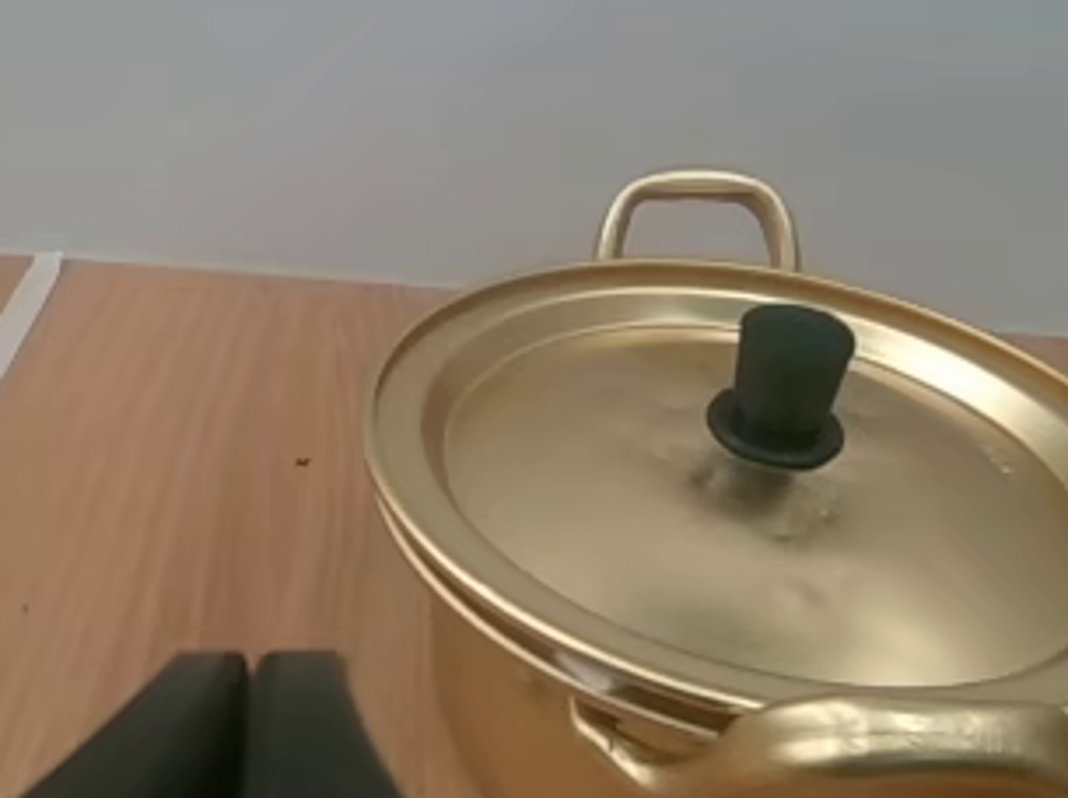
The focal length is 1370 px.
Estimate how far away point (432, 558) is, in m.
0.252
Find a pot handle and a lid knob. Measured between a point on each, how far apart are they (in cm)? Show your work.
Pot handle: at (1017, 750), depth ~ 19.2 cm
Lid knob: at (768, 418), depth ~ 27.6 cm
Difference across the image ~ 4.8 cm
Depth difference = 27.6 - 19.2 = 8.4 cm
Total distance = sqrt(difference across the image**2 + depth difference**2) = sqrt(4.8**2 + 8.4**2) = 9.7 cm
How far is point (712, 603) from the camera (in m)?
0.245
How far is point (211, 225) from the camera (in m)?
0.496
